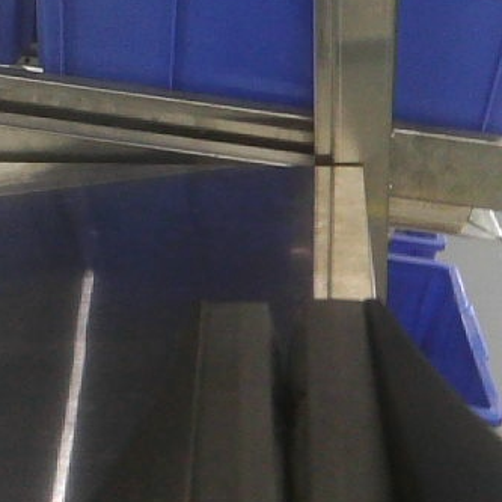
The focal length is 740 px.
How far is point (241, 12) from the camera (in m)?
0.659
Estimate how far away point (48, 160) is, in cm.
64.6
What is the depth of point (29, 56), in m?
0.764
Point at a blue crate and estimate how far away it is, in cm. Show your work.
Position in the image: (428, 302)
Edges: (397, 255), (495, 385)
Apparent size = √((495 - 397)² + (385 - 255)²) = 163 px
Real size ≈ 25.2 cm
Distance from the camera = focal length × real size / apparent size = 740 × 25.2 / 163 = 114.4 cm
